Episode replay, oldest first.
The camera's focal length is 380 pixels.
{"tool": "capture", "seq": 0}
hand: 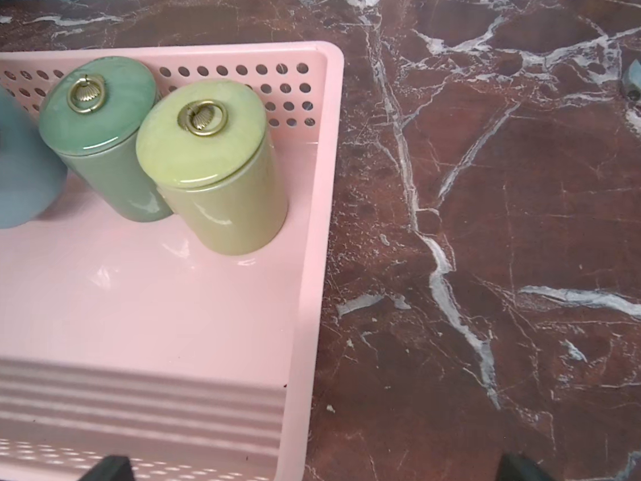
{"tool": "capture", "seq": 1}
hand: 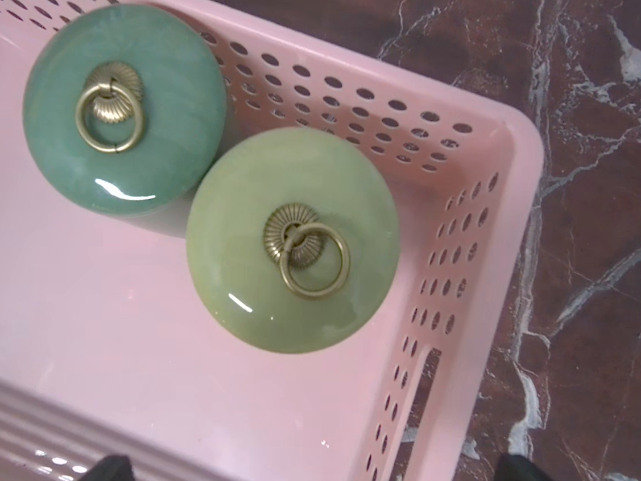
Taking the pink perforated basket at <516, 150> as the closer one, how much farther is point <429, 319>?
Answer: 1.1 inches behind.
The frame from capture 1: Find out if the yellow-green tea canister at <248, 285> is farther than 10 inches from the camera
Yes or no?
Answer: no
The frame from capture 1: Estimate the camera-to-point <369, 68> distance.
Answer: Its depth is about 6.2 inches.
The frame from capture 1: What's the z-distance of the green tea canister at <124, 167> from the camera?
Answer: Looks like 5.6 inches.
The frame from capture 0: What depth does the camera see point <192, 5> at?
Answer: Looks like 17.4 inches.
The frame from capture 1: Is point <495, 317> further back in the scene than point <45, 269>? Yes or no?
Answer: no
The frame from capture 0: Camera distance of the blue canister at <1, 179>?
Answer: I'd estimate 9.8 inches.
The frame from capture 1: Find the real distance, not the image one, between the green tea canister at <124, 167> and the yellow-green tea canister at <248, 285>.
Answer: About 2.4 inches apart.
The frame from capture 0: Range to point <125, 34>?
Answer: Maybe 16.9 inches.
